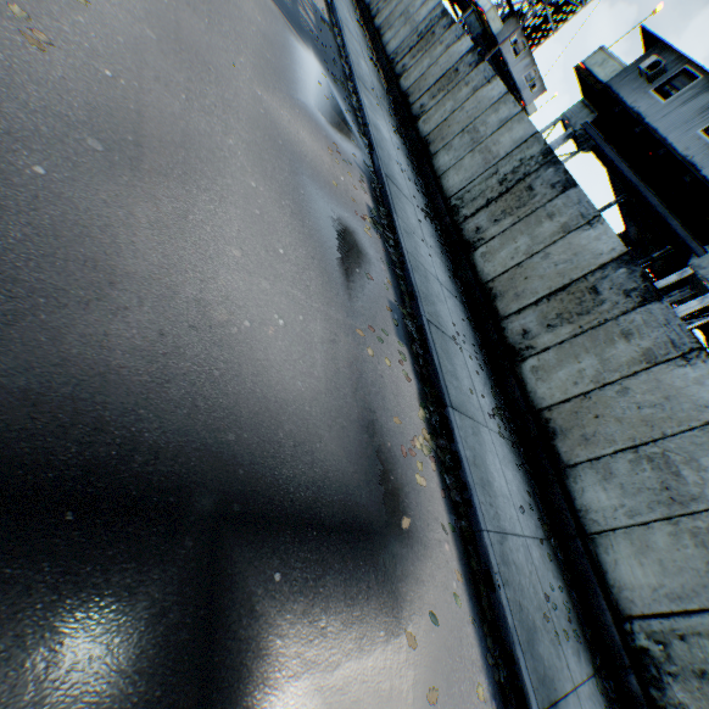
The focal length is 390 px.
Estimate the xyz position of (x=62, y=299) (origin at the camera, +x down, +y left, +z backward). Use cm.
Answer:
(-35, 187, -249)

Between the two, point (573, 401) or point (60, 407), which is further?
point (573, 401)

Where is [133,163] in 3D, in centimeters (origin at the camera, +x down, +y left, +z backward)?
(-171, 200, -355)

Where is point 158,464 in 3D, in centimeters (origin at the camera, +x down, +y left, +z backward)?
(71, 125, -246)

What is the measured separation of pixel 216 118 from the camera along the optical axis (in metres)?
5.09

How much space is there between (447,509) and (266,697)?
322 centimetres

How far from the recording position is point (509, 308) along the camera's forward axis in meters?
9.42

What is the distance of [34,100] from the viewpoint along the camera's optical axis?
3.05 meters

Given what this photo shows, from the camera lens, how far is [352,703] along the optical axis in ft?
8.86

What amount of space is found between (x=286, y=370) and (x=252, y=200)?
7.76 ft

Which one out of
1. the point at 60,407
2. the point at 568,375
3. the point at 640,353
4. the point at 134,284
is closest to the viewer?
the point at 60,407

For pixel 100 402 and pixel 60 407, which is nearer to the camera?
pixel 60 407

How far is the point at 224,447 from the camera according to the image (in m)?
2.89

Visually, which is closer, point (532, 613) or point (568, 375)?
point (532, 613)

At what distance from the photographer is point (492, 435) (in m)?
7.08

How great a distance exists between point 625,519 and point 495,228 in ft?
24.5

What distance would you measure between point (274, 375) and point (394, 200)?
7.15 m

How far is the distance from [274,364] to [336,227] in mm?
3558

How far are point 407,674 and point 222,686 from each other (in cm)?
180

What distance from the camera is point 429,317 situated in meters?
7.41

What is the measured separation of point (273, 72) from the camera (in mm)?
7628

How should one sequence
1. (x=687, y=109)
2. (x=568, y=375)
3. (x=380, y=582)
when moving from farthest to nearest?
(x=687, y=109)
(x=568, y=375)
(x=380, y=582)

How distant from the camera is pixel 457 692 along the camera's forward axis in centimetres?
356
